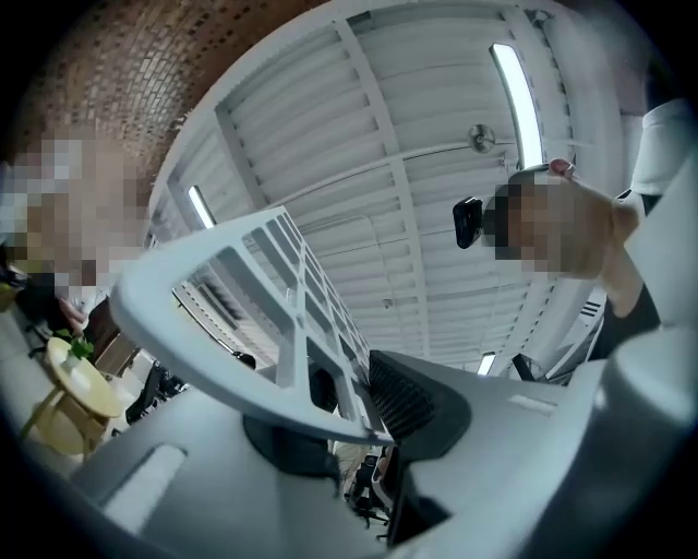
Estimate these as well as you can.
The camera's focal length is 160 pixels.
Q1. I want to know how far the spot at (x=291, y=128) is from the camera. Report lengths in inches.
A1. roughly 46.3 in

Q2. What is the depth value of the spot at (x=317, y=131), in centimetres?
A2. roughly 116.7 cm

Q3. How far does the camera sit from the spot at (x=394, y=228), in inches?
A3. roughly 60.5 in

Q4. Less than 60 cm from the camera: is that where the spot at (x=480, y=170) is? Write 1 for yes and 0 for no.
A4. 0

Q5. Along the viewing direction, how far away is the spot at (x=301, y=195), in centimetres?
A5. roughly 154.8 cm

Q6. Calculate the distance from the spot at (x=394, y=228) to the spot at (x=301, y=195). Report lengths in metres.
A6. roughly 0.989 m

